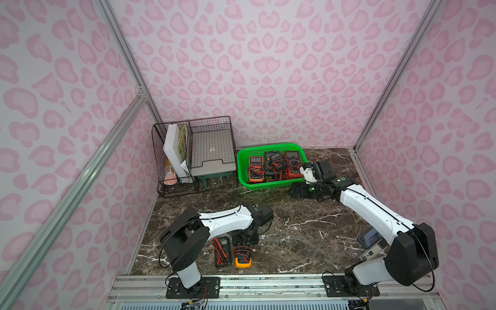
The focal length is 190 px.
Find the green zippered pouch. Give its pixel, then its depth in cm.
(213, 152), 93.4 cm
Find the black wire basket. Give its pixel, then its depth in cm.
(182, 150), 97.6 cm
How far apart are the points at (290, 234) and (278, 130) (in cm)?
59.5
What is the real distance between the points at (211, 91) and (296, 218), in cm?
76.1
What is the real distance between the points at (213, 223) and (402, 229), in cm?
44.8
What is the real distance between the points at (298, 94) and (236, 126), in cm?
39.1
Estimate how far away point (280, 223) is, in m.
0.921
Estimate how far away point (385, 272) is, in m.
0.514
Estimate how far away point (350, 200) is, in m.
0.556
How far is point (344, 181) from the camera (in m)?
0.600
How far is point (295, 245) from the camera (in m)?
0.857
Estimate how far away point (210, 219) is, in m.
0.507
